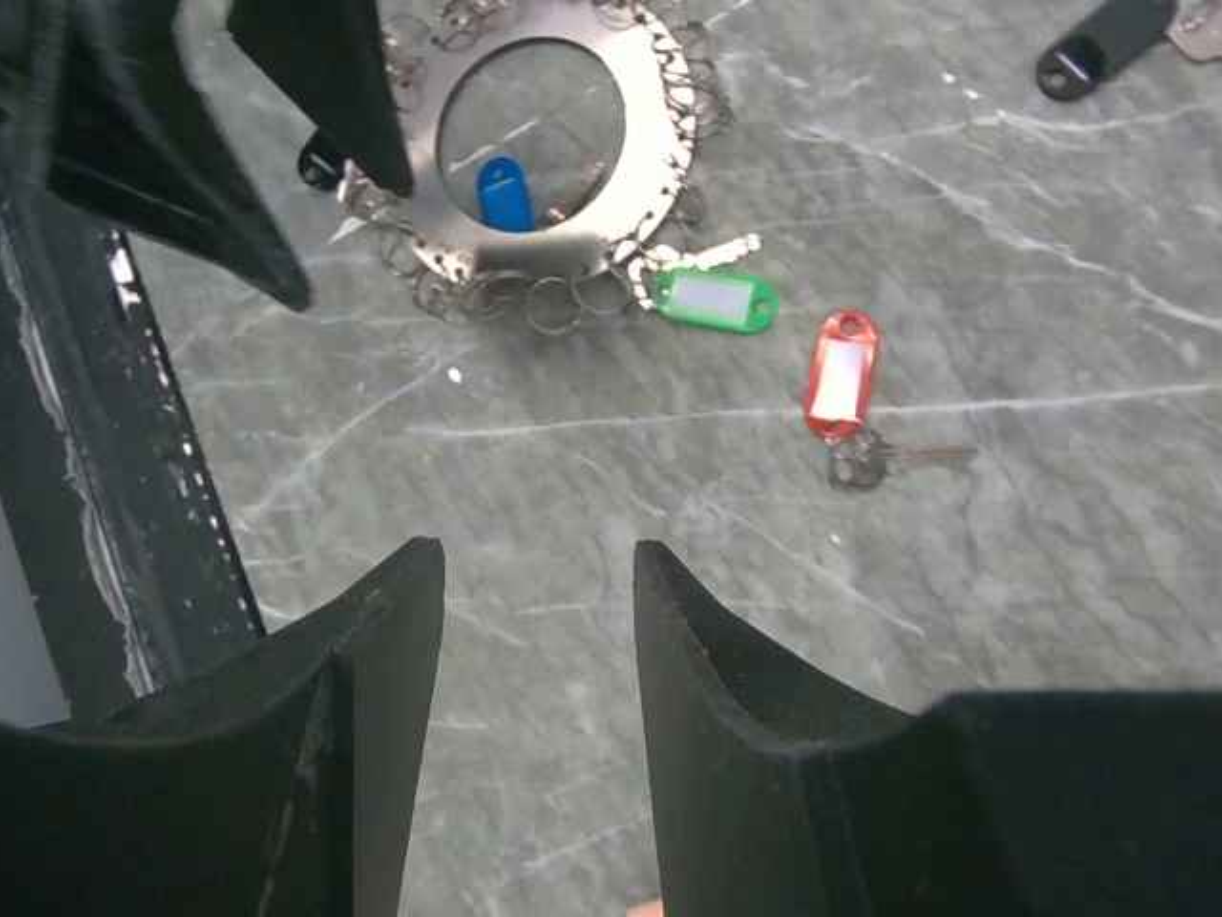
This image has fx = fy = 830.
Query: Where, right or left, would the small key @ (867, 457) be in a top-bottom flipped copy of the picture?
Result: right
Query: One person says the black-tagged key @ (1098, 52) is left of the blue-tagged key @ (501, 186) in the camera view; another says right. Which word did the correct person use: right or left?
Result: right
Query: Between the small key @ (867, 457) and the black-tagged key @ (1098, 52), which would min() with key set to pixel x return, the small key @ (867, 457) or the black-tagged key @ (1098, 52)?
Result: the small key
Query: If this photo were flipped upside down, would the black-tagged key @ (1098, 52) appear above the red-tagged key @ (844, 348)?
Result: no
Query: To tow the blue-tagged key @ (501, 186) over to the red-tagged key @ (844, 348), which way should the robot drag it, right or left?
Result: right
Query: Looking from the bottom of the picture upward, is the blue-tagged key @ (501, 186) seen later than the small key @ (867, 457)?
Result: yes
